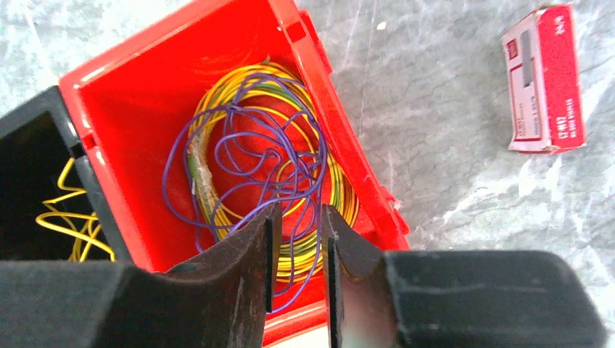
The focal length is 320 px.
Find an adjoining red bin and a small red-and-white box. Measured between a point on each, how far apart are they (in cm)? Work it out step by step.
Adjoining red bin: pixel (133, 92), depth ≈ 16.5 cm
Small red-and-white box: pixel (539, 40), depth ≈ 15.1 cm
Difference in the image plane ≈ 20.6 cm
Depth difference = 16.5 - 15.1 = 1.4 cm
Straight-line distance = √(difference in the image plane² + depth difference²) = √(20.6² + 1.4²) = 20.6 cm
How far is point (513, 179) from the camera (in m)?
0.192
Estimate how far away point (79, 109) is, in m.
0.150
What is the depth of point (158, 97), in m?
0.180
